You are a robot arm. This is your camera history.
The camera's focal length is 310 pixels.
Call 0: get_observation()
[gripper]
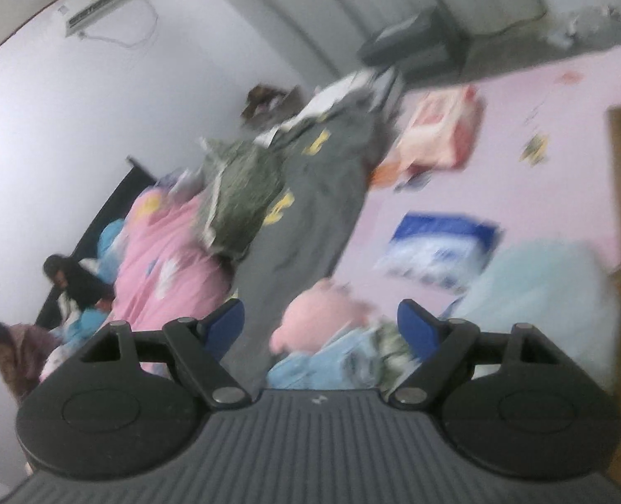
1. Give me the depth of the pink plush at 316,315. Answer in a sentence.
The pink plush at 316,315 has a depth from the camera of 0.36 meters.
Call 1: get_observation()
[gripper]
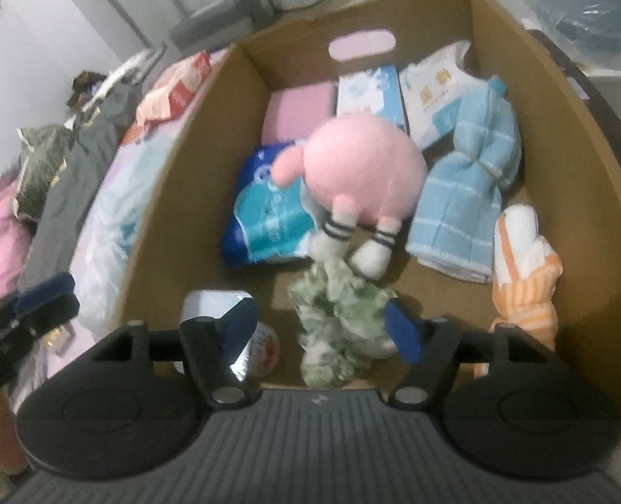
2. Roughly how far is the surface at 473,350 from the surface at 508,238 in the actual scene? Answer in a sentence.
distance from the surface at 473,350 to the surface at 508,238 is roughly 0.12 meters
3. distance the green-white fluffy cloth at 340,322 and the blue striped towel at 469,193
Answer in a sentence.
The estimated distance from the blue striped towel at 469,193 to the green-white fluffy cloth at 340,322 is 0.11 meters.
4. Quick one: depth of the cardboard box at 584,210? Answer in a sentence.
The distance between the lens and the cardboard box at 584,210 is 0.11 meters.
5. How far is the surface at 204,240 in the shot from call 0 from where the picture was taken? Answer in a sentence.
The surface at 204,240 in the shot from call 0 sits 0.60 meters from the camera.
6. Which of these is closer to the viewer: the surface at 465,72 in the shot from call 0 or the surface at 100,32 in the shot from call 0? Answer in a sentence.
Between the surface at 465,72 in the shot from call 0 and the surface at 100,32 in the shot from call 0, the one that comes first in depth is the surface at 465,72 in the shot from call 0.
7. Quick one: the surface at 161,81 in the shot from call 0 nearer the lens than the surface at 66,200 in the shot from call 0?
No
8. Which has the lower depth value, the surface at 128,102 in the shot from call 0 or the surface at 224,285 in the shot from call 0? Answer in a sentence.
In the comparison between the surface at 128,102 in the shot from call 0 and the surface at 224,285 in the shot from call 0, the closer to the camera is the surface at 224,285 in the shot from call 0.
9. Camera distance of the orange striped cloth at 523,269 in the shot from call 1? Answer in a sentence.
The depth of the orange striped cloth at 523,269 in the shot from call 1 is 0.15 meters.
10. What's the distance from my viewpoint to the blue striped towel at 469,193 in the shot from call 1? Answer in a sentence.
In camera coordinates, the blue striped towel at 469,193 in the shot from call 1 has a depth of 0.17 meters.
